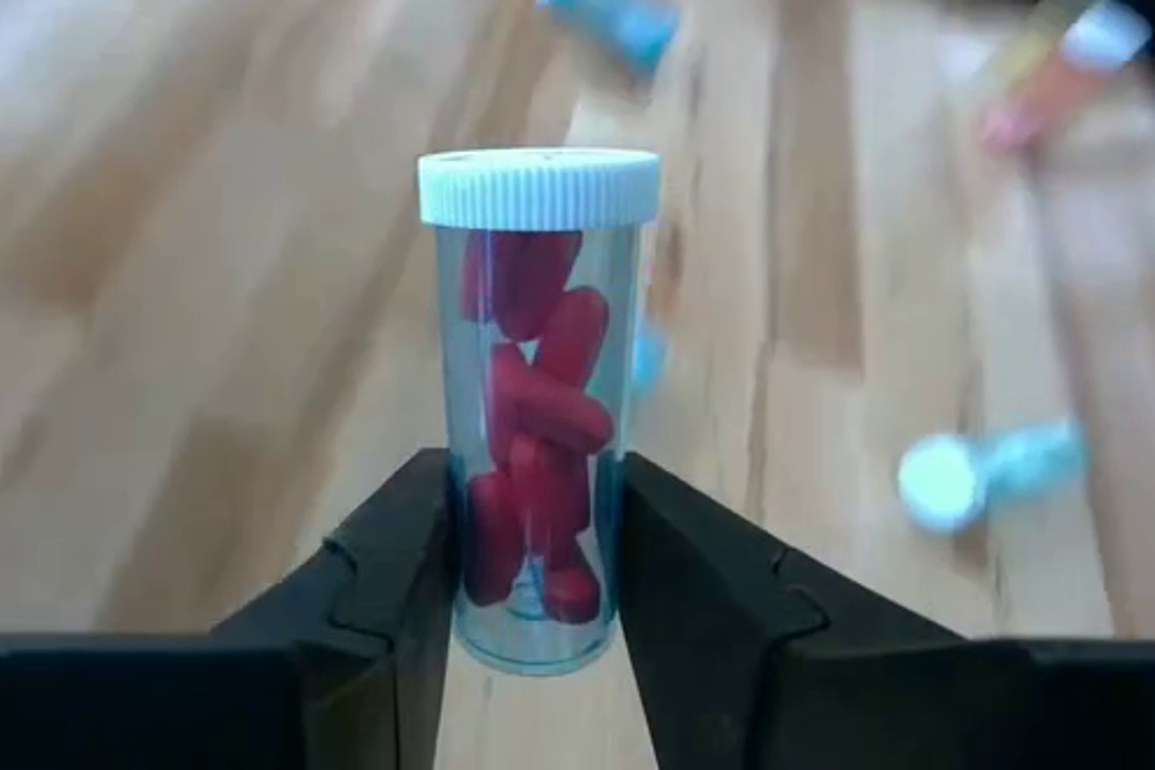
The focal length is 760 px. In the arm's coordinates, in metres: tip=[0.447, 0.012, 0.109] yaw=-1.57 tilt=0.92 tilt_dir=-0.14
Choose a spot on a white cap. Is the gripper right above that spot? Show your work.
White cap: at (540, 190)
Going straight down, the gripper lands at: (543, 487)
Error right in the image ≈ -0.011 m
Error up in the image ≈ 0.013 m
Image right, in the arm's axes = (cos(yaw), sin(yaw)) = (cos(-1.57), sin(-1.57)) = (0.001, -1.000)
Image up, in the arm's axes = (-sin(yaw), cos(yaw)) = (1.000, 0.001)
Move = error right × image right + error up × image up = -0.011 × (0.001, -1.000) + 0.013 × (1.000, 0.001) = (0.013, 0.011) m
Target = tip + move = (0.447, 0.012) + (0.013, 0.011) = (0.460, 0.023) m
Distance to move = √(0.013² + 0.011²) = 0.017 m
Lined up (within 0.02 m)? 0.017 < 0.02, so yes
